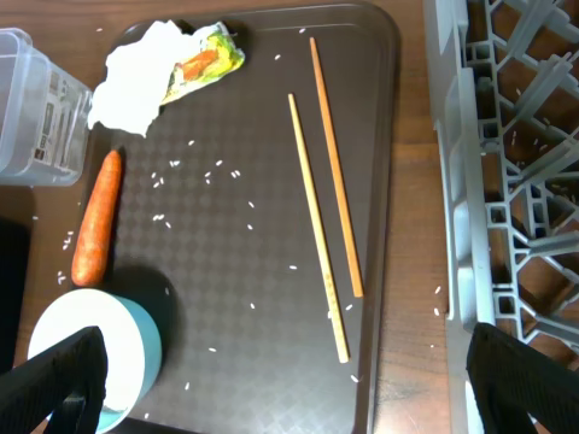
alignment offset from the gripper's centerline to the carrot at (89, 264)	left by 19.1 cm, then down by 12.4 cm
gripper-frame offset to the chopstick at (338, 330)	right by 3.8 cm, then down by 15.0 cm, then forward by 18.2 cm
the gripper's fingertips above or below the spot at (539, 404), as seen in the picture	above
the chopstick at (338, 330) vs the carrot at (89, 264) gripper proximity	the chopstick
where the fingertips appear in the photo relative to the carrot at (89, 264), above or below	below
